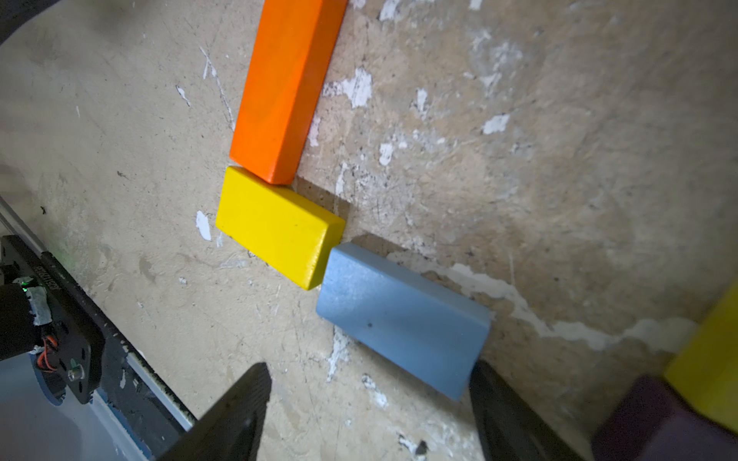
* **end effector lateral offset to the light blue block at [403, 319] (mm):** right by 12
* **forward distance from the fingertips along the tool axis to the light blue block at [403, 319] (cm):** 0.6
